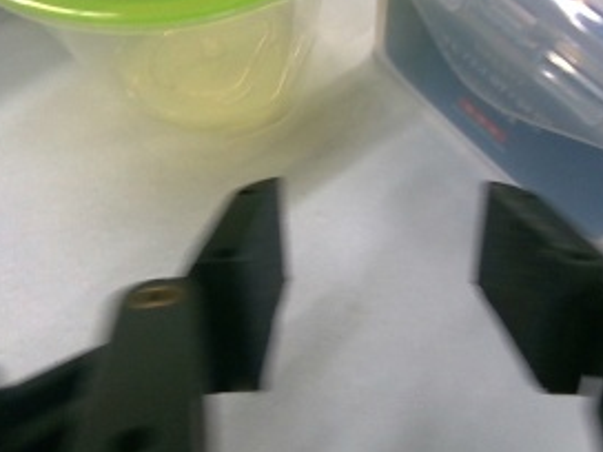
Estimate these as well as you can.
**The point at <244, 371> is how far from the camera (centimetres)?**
roughly 8.4 centimetres

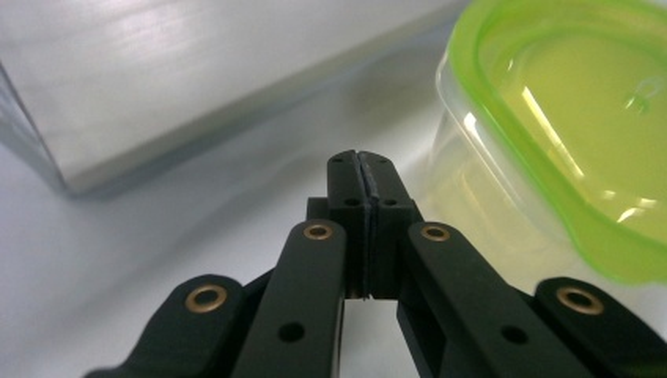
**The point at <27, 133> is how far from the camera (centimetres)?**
roughly 11.4 centimetres

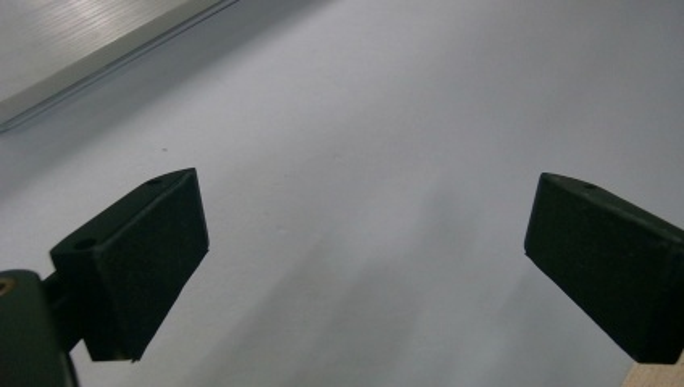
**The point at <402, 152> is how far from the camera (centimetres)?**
roughly 16.3 centimetres

